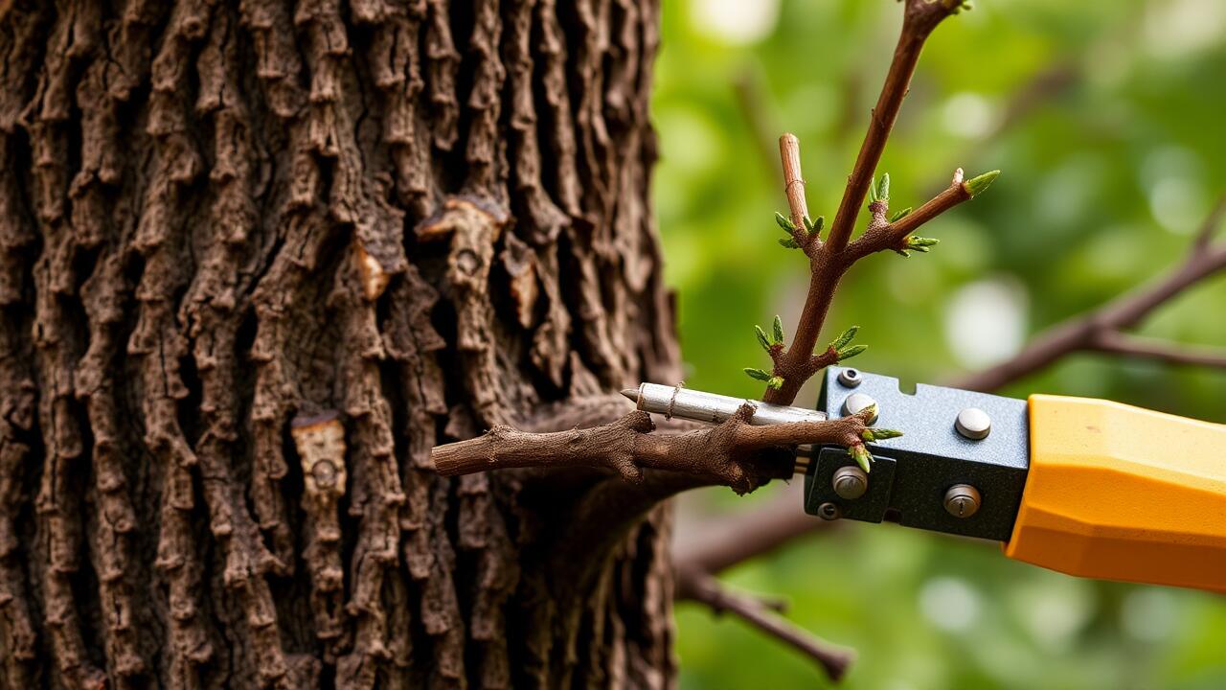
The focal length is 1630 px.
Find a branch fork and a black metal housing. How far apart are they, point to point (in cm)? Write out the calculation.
Branch fork: at (655, 450), depth ≈ 50.7 cm
Black metal housing: at (927, 458), depth ≈ 52.4 cm
Offset in the image plane ≈ 8.8 cm
Depth offset = 52.4 - 50.7 = 1.7 cm
Straight-line distance = √(offset in the image plane² + depth offset²) = √(8.8² + 1.7²) = 9.0 cm
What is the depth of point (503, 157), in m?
0.643
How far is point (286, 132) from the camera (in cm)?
61.0
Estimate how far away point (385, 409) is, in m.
0.608
